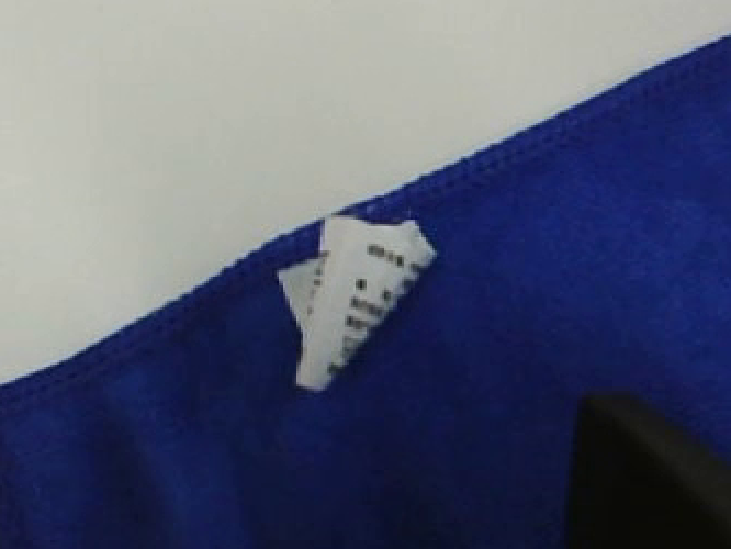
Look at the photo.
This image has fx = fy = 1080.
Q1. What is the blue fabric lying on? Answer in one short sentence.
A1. The blue fabric is lying on a plain white surface.

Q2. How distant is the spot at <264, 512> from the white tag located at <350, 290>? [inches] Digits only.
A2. 1.4

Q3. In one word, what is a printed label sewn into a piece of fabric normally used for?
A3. Information

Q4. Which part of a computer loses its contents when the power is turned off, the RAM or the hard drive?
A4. The RAM

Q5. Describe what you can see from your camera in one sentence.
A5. A piece of blue fabric with a stitched edge and a crumpled white printed tag lies against a pale background, with a dark object at the lower right.

